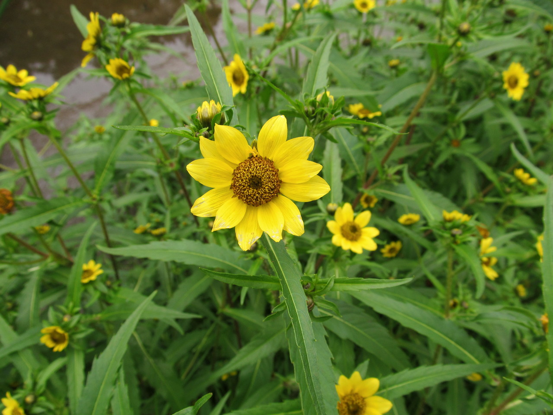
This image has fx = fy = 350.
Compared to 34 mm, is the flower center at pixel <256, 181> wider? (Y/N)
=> N
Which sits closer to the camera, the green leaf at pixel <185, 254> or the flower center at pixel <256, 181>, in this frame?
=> the flower center
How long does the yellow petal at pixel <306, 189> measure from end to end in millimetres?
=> 17 mm
